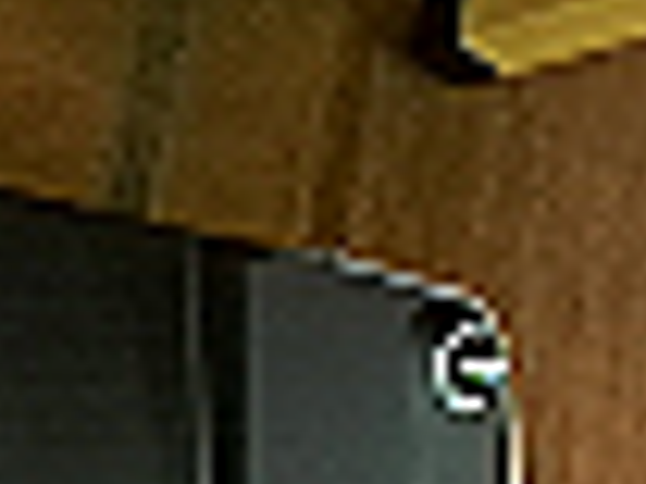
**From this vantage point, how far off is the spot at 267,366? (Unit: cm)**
64.5 cm

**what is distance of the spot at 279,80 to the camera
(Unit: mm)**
1046 mm

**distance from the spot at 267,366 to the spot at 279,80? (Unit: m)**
0.458 m

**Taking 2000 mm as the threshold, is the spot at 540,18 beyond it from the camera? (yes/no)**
No

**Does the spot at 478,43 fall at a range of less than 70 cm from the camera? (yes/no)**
No

